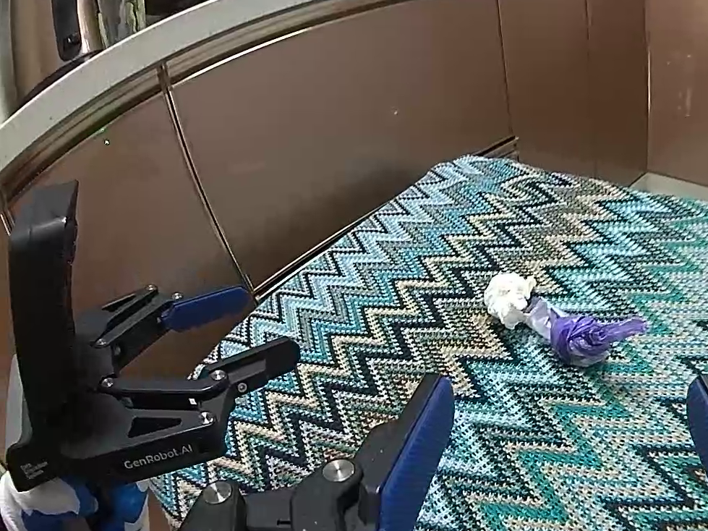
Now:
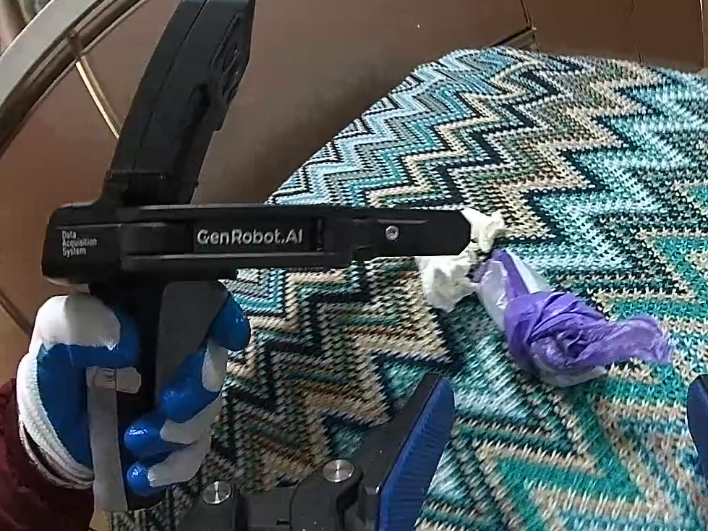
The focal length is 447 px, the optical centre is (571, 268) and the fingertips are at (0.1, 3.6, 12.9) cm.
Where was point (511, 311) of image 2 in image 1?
[556, 326]
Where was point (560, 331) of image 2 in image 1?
[587, 332]
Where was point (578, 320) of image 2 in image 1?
[596, 327]
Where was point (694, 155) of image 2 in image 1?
[648, 247]
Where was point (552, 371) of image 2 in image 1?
[581, 355]
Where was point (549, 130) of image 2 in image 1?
[552, 227]
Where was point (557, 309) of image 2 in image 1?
[584, 323]
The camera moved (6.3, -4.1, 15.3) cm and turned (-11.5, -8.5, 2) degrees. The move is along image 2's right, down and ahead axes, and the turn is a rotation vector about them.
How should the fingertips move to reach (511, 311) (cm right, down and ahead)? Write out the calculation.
Match in image 1: (556, 326)
Lens distortion: small
Corrected for the turn = (556, 326) rotated by (11.5, 8.5, -2) degrees = (623, 235)
Disparity in x = 623 - 511 = 112 px
Pixels from centre = 623 - 571 = 52 px
Depth = (focal length · move right - pixels from centre · move ahead) / disparity = (447 · 6.3 - 52 · 15.3) / 112 = (2816.1 - 795.6) / 112 = 2020.5 / 112 = 18.0 cm
Right of the camera = (x - centre x) · depth / focal length = (511 - 571) · 18.0 / 447 = -2.4 cm
Down from the camera = (y - centre y) · depth / focal length = (311 - 268) · 18.0 / 447 = 1.7 cm
From the fingertips = (right, down, depth) - fingertips = (-2.4, 1.7, 18.0) - (0.1, 3.6, 12.9) = (-2.5, -1.9, 5.1) cm
Between the fingers? no
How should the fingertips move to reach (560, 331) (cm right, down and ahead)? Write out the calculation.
Match in image 1: (587, 332)
Lens distortion: small
Corrected for the turn = (587, 332) rotated by (11.5, 8.5, -2) degrees = (655, 240)
Disparity in x = 655 - 560 = 95 px
Pixels from centre = 655 - 571 = 84 px
Depth = (focal length · move right - pixels from centre · move ahead) / disparity = (447 · 6.3 - 84 · 15.3) / 95 = (2816.1 - 1285.2) / 95 = 1530.9 / 95 = 16.1 cm
Right of the camera = (x - centre x) · depth / focal length = (560 - 571) · 16.1 / 447 = -0.4 cm
Down from the camera = (y - centre y) · depth / focal length = (331 - 268) · 16.1 / 447 = 2.3 cm
From the fingertips = (right, down, depth) - fingertips = (-0.4, 2.3, 16.1) - (0.1, 3.6, 12.9) = (-0.5, -1.3, 3.2) cm
Between the fingers? no
